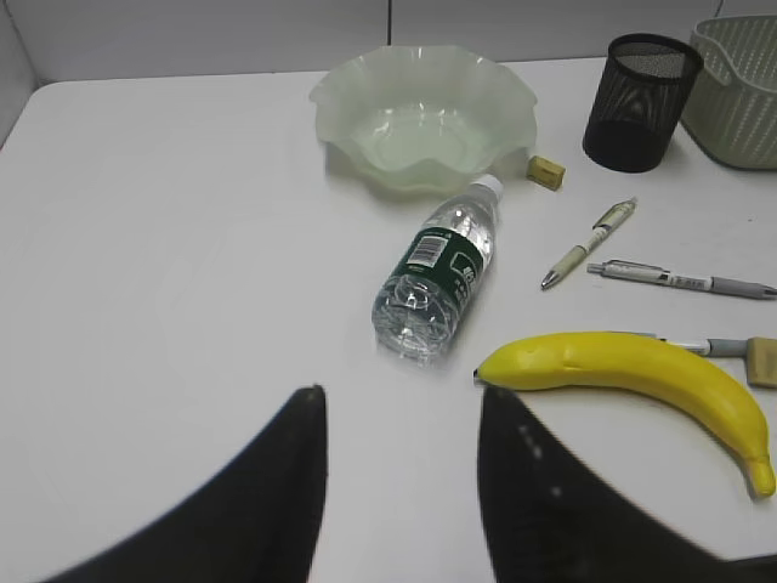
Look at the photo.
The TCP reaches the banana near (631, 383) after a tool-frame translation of 16cm right, 14cm down and 24cm forward.
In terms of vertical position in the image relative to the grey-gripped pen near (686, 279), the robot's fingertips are further down.
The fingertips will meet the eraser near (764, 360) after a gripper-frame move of 25cm right, 13cm down and 26cm forward.
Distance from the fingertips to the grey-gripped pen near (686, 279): 42cm.
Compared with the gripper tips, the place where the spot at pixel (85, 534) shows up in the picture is lower.
